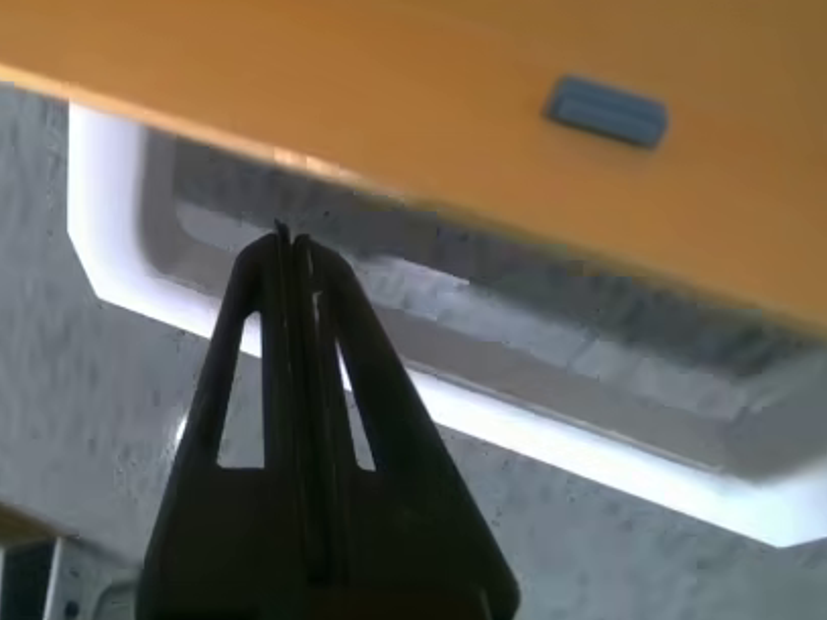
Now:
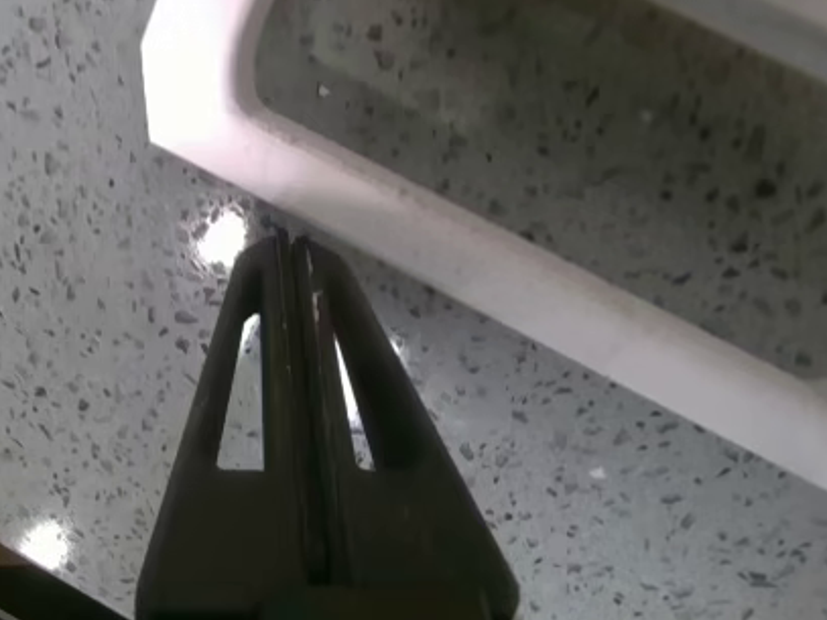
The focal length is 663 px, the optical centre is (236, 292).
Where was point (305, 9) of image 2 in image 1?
[211, 168]
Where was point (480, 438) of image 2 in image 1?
hidden
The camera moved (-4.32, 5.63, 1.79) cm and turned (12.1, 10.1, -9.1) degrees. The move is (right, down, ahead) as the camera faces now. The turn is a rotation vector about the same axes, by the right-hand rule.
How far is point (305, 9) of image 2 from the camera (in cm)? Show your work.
Match in image 1: (211, 168)
Lens distortion: small
Corrected for the turn = (211, 168) rotated by (-12.1, -10.1, 9.1) degrees = (103, 296)
Disparity in y = 296 - 9 = 287 px
Pixels from centre = 296 - 292 = 4 px
Depth = (focal length * move down - pixels from centre * move ahead) / disparity = (663 * 5.63 - 4 * 1.79) / 287 = (3732.69 - 7.16) / 287 = 3725.53 / 287 = 13.0 cm
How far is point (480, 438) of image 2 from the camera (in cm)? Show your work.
Match in image 1: hidden, so can't triangulate
Depth ≈ 15.0 cm
